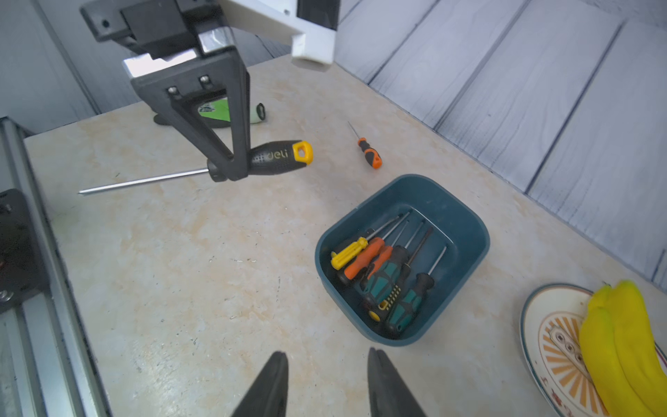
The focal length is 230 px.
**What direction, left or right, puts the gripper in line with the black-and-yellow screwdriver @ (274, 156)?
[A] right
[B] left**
[B]

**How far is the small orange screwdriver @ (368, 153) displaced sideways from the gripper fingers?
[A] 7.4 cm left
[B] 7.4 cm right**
[B]

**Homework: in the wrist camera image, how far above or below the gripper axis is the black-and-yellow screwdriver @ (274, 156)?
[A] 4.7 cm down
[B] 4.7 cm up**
[B]

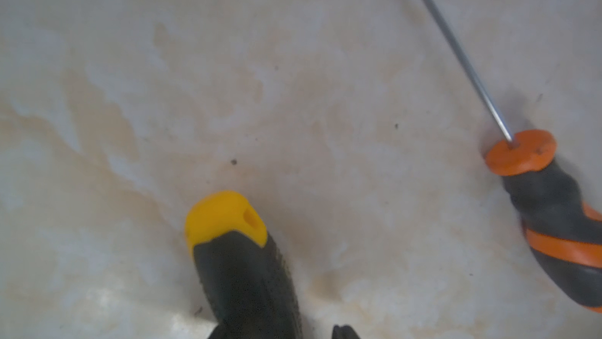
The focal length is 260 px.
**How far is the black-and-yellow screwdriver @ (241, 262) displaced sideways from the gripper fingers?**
0.9 cm left.

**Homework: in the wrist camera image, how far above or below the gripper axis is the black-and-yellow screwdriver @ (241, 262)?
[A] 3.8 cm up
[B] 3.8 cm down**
[A]

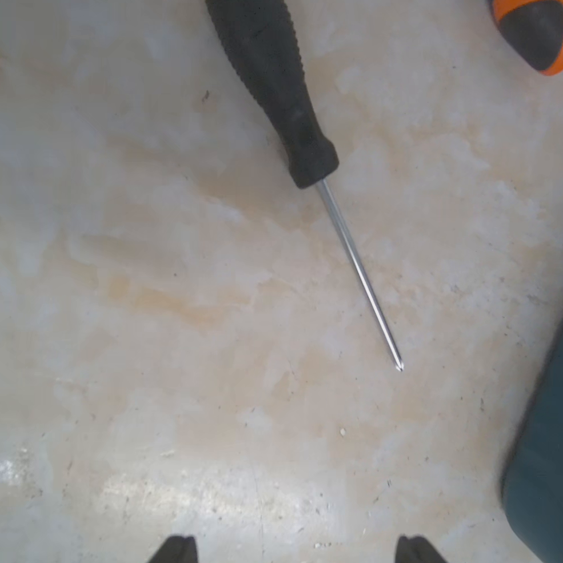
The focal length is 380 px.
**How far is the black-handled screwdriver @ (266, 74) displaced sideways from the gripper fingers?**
0.7 cm left.

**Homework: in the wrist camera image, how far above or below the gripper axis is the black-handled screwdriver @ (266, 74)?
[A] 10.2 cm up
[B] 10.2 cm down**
[A]

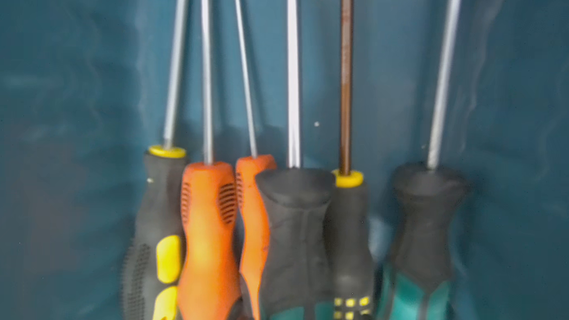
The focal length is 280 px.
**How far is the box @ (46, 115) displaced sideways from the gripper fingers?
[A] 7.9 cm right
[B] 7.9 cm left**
[B]

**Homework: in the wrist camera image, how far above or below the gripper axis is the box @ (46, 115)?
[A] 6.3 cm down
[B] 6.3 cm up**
[B]

